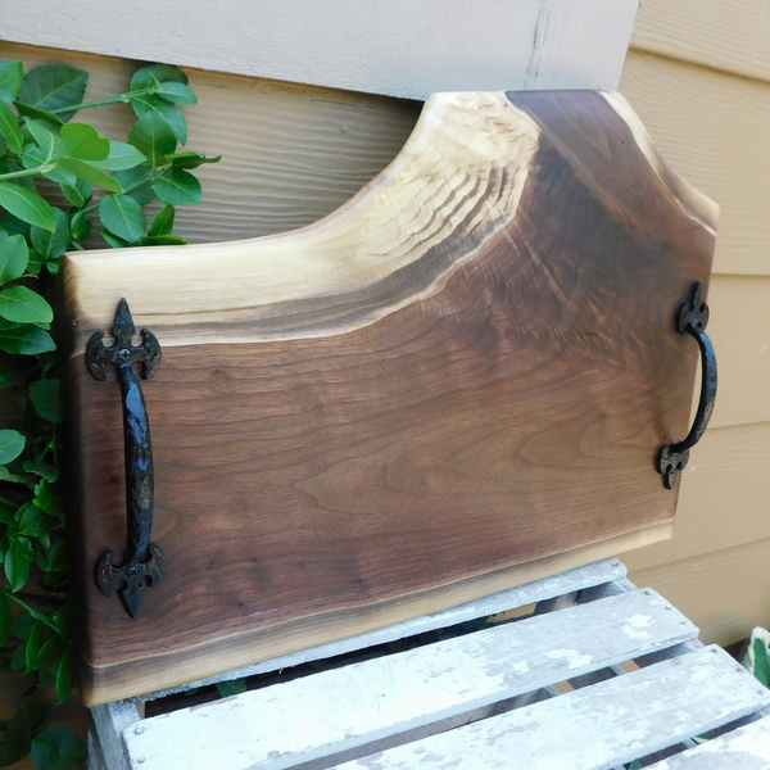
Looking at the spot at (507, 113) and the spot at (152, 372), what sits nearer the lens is the spot at (152, 372).
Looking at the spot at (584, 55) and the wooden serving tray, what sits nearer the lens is the wooden serving tray.
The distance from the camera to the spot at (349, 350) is 71.0 cm.
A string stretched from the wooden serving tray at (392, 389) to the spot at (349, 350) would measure 4.2 cm.
